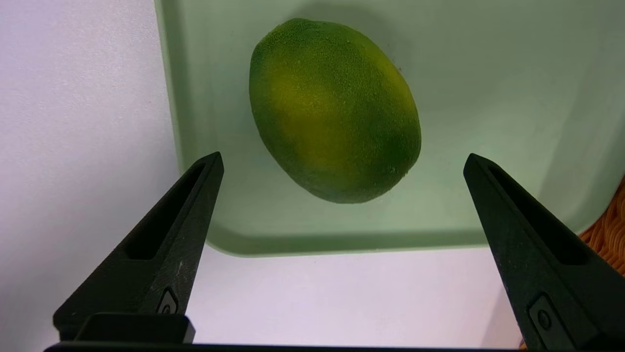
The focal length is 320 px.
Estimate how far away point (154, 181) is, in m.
0.181
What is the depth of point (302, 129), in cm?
11.8
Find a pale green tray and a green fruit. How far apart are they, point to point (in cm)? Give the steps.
Pale green tray: at (510, 65), depth ≈ 17.7 cm
Green fruit: at (335, 109), depth ≈ 11.4 cm
Gap across the image ≈ 11.0 cm
Depth gap = 17.7 - 11.4 = 6.3 cm
Total distance = √(gap across the image² + depth gap²) = √(11.0² + 6.3²) = 12.7 cm
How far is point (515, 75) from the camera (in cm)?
18.0
